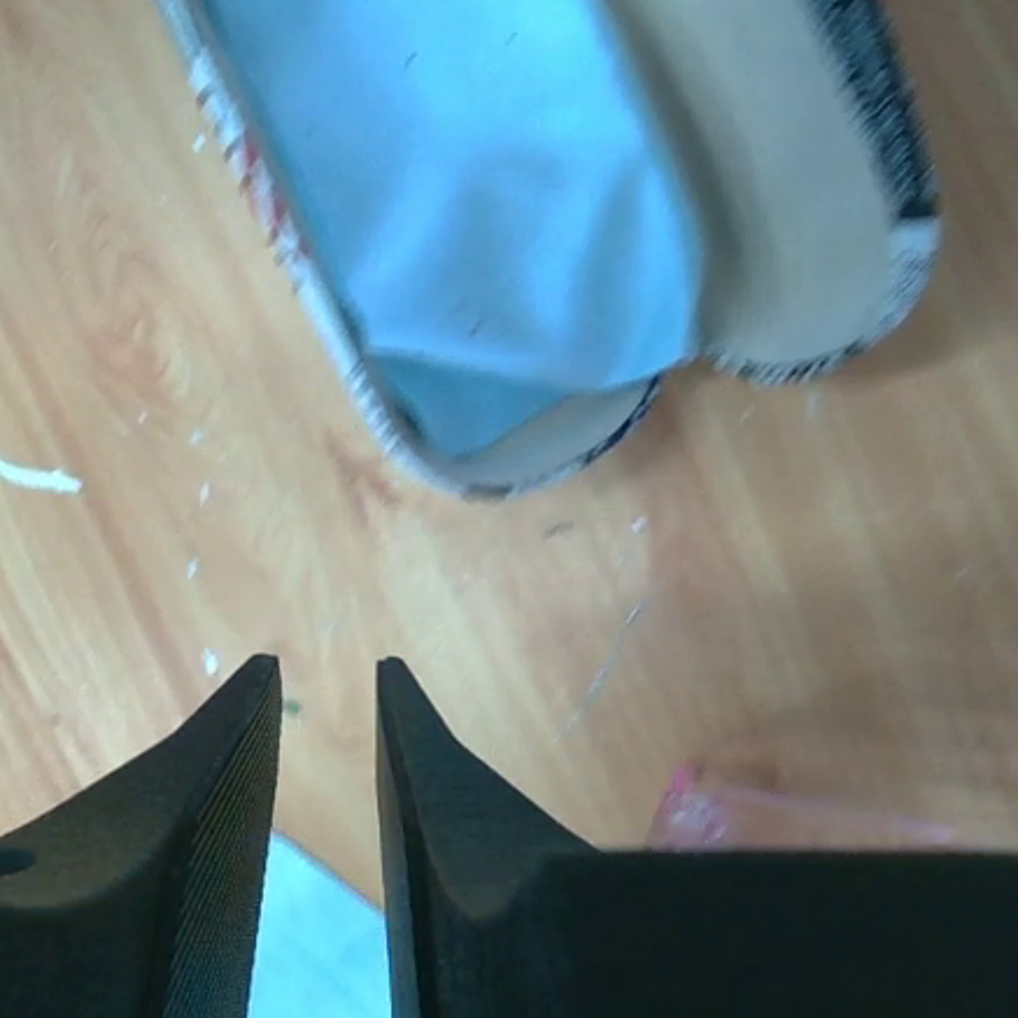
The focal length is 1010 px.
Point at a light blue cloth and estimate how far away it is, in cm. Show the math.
Pixel: (471, 159)
Edge pixels: (309, 237), (645, 91)
Apparent span = √((645 − 309)² + (237 − 91)²) = 366 px
Real span ≈ 6.2 cm
Distance from the camera = focal length × real span / apparent span = 1010 × 6.2 / 366 = 17.1 cm
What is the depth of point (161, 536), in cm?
26.2
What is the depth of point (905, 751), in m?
0.200
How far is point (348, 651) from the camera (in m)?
0.249
